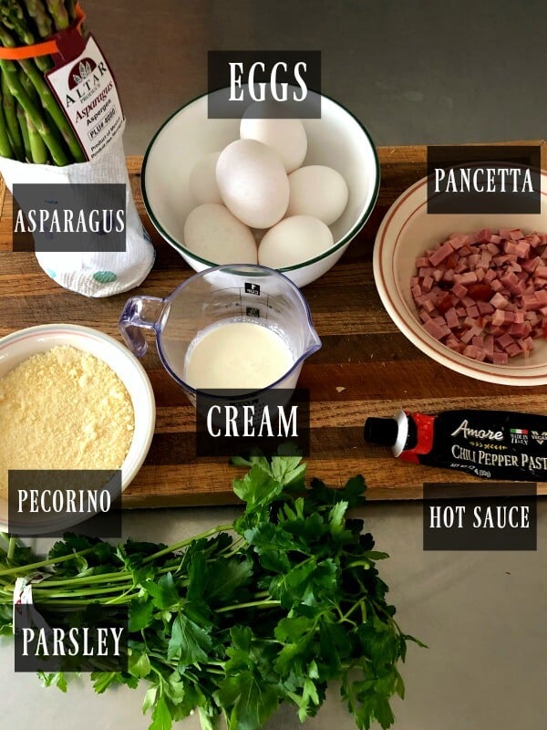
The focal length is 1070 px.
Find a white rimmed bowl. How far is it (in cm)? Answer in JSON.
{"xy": [218, 133], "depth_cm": 71.9}
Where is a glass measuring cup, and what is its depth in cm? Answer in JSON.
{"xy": [219, 308], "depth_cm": 69.0}
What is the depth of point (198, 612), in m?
0.573
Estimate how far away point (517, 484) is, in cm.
67.5
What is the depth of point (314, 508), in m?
0.621
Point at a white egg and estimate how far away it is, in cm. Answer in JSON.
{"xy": [252, 182], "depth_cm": 66.3}
